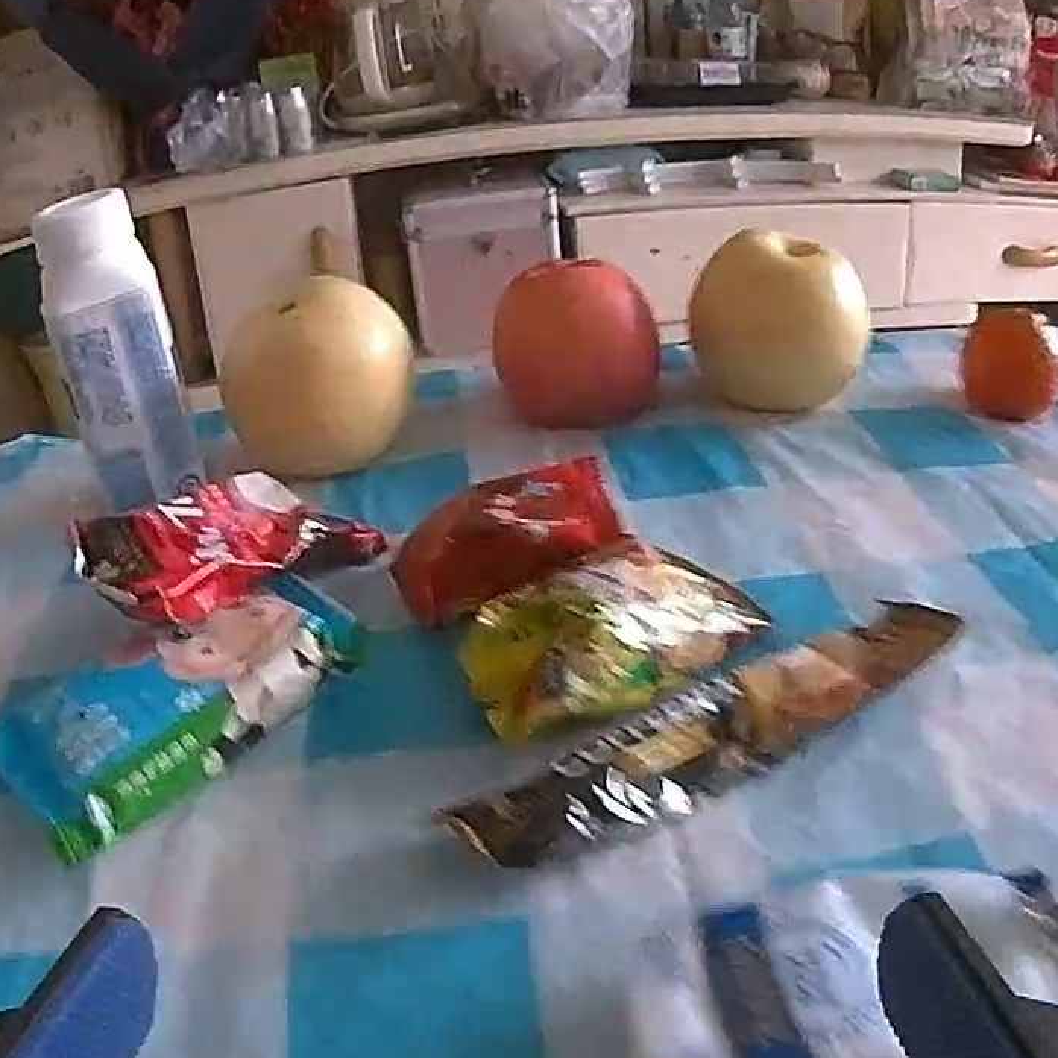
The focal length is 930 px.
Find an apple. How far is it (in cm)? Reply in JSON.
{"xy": [574, 340], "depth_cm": 35.9}
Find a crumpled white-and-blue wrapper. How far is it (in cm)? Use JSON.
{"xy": [762, 1013], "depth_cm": 15.9}
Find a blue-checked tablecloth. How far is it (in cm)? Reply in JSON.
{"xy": [409, 1046], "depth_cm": 18.3}
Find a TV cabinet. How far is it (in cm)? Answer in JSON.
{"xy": [680, 210], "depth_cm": 125.2}
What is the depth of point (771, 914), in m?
0.176
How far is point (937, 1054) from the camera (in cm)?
9.2
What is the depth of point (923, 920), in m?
0.100
